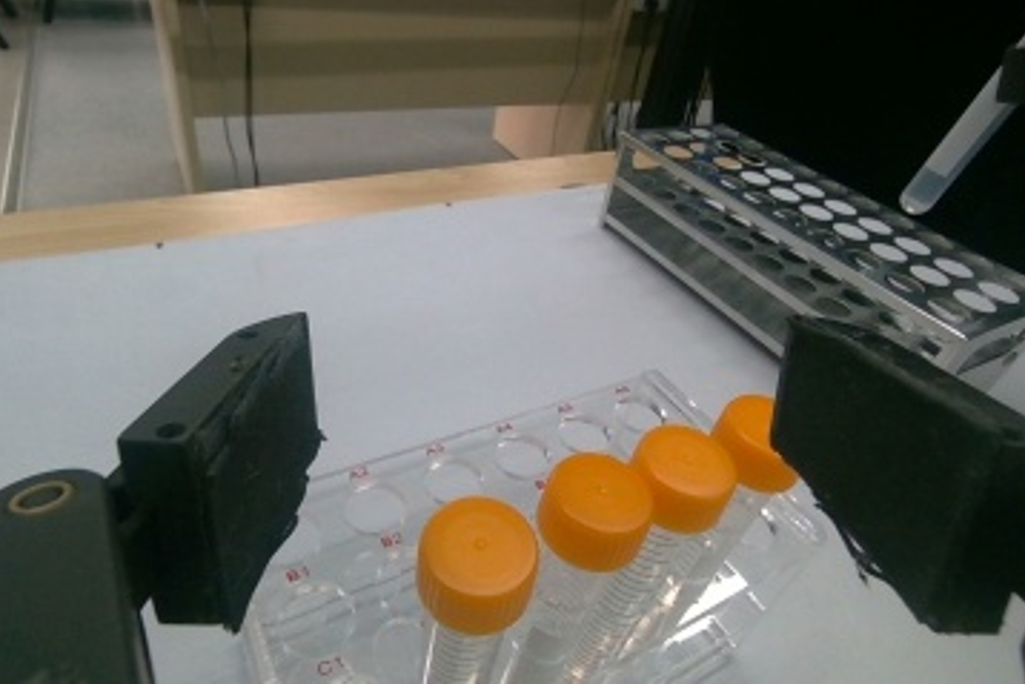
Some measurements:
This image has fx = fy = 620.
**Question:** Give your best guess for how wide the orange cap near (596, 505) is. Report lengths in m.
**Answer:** 0.019 m

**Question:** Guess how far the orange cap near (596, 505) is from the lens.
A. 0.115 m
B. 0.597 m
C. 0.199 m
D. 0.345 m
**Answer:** A

